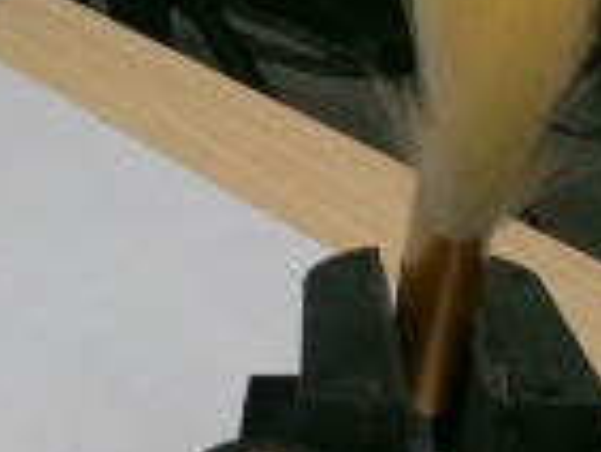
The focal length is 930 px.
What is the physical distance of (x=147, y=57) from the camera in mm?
610

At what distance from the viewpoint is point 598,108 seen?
173.3cm

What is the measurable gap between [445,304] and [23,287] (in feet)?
1.184

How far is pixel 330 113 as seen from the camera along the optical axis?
171.0cm

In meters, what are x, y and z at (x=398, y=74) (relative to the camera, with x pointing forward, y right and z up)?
(1.769, 0.188, 0.285)

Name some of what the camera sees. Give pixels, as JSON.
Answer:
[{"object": "brush", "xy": [479, 83]}]

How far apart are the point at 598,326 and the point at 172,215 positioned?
213 mm

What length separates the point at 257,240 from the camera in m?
0.447

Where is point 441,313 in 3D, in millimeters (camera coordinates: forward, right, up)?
(86, 13, -8)

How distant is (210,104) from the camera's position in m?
0.571

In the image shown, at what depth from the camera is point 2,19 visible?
0.643 metres

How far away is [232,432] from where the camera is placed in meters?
0.360

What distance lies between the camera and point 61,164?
489 mm

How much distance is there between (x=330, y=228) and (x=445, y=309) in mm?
400

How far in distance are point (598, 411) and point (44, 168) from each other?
1.458 feet
